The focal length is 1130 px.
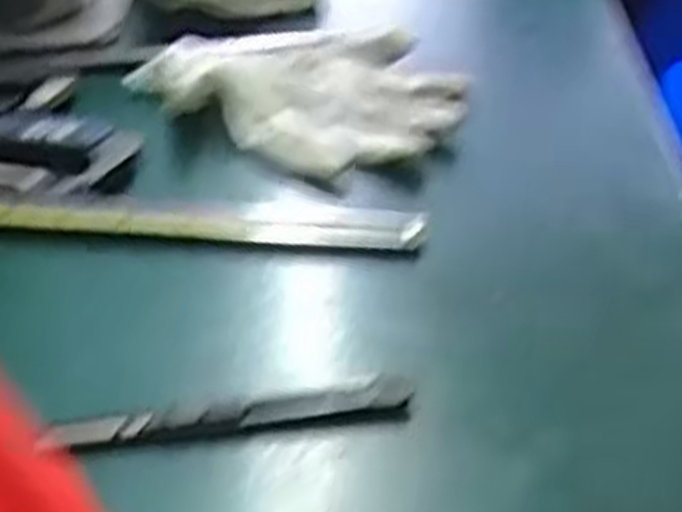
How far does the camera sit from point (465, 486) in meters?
0.355

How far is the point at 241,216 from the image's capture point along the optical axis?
1.482ft

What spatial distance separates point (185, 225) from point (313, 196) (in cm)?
6.2

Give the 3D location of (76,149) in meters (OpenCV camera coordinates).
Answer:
(-0.114, -0.046, 0.486)

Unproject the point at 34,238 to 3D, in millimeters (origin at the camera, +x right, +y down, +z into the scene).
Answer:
(-124, -7, 456)

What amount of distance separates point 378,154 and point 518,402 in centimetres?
14.6

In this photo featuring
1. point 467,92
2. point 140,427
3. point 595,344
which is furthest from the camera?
point 467,92

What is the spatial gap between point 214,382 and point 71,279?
7.4 centimetres

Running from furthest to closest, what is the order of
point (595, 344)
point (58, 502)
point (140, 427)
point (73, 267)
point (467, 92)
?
point (467, 92) > point (73, 267) > point (595, 344) > point (140, 427) > point (58, 502)

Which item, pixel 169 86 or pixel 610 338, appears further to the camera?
pixel 169 86

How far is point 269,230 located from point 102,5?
21.7 centimetres

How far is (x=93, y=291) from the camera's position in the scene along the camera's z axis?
18.33 inches

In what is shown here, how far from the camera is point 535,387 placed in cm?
39.3

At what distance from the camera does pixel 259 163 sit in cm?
48.5

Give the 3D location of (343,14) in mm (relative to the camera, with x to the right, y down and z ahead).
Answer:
(2, -215, 1010)

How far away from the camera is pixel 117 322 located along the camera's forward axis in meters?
0.472

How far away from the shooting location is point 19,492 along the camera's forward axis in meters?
0.254

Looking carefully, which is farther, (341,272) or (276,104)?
(276,104)

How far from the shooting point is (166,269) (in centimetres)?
45.5

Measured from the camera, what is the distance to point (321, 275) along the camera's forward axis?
0.447m

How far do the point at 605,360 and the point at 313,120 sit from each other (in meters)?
0.173

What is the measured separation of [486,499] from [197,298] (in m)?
0.161

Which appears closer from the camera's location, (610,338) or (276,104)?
(610,338)
